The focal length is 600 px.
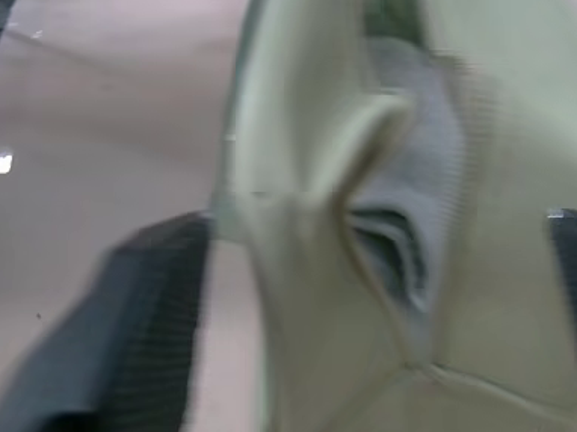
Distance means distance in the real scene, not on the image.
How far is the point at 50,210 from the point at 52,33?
156mm

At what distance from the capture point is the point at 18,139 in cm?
33.0

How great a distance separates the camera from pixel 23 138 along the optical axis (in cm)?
33.1

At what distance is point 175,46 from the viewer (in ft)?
1.254

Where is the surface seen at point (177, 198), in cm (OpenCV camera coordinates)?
(-5.4, -0.9, 30.0)

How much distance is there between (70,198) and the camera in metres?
0.303

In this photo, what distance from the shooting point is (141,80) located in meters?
0.361

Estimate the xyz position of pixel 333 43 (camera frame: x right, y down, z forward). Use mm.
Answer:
(11, -42, 143)

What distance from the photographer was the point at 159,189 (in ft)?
0.998

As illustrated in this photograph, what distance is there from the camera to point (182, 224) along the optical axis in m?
0.096

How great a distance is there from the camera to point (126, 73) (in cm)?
36.6

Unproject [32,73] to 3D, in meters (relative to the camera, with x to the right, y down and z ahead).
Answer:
(-0.156, -0.088, 0.368)

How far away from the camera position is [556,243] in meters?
0.098
